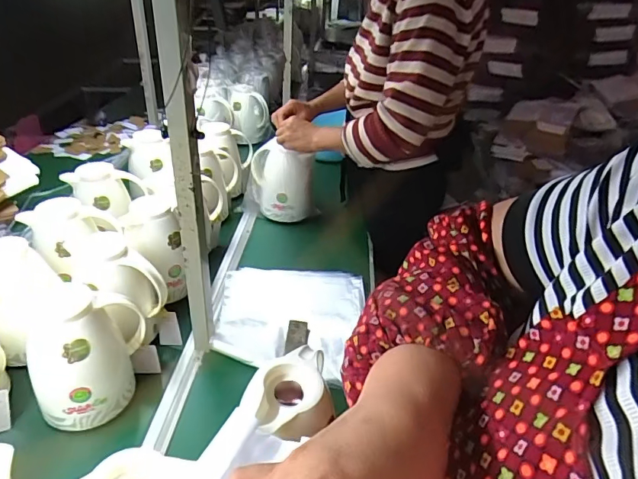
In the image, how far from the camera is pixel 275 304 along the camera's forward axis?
3.289 feet

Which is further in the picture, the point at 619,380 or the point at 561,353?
the point at 561,353

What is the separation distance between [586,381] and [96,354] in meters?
0.656

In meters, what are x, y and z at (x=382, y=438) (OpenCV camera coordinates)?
(0.031, 0.100, 0.226)

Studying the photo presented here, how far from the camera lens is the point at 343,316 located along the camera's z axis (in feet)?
3.234

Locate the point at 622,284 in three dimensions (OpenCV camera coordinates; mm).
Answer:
(161, 24, 248)

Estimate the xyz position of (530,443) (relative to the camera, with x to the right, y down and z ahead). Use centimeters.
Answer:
(10.7, 10.4, 23.3)

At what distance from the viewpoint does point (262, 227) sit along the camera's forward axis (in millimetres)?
1406

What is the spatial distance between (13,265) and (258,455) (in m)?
0.539

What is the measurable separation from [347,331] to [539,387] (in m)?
0.710

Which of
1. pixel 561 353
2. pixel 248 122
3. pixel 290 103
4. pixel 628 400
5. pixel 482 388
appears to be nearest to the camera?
pixel 628 400

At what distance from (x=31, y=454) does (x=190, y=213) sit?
470 millimetres

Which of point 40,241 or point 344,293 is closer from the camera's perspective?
point 40,241

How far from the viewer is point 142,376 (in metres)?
0.806

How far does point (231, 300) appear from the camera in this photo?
1014mm

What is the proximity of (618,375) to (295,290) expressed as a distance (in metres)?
0.883

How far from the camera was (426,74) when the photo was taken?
43.77 inches

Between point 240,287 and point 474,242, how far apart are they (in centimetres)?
77.3

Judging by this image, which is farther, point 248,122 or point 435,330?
point 248,122

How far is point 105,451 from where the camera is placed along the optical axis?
73.8cm

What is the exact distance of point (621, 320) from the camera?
238 millimetres

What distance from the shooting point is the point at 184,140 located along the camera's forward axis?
25.21 inches

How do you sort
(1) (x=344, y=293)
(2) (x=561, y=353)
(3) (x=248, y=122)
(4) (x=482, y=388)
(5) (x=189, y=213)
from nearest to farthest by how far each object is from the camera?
(2) (x=561, y=353) → (4) (x=482, y=388) → (5) (x=189, y=213) → (1) (x=344, y=293) → (3) (x=248, y=122)
